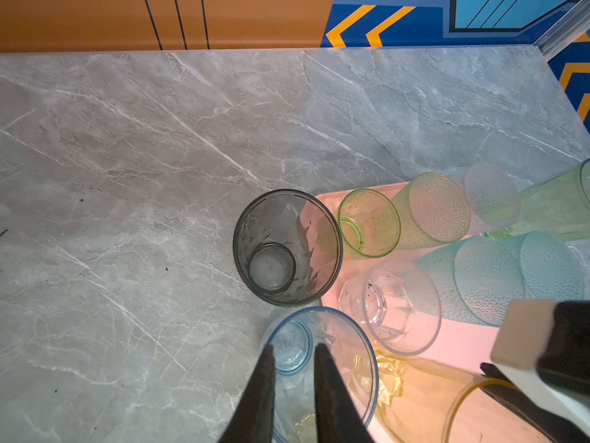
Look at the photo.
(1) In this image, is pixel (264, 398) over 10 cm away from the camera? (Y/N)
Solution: N
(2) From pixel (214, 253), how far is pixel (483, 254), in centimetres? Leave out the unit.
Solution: 29.3
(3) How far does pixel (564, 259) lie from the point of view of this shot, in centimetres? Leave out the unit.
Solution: 26.1
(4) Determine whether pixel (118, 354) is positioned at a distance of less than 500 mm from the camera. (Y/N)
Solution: Y
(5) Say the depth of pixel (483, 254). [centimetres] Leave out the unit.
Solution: 24.2
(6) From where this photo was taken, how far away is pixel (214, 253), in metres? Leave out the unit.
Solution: 0.307
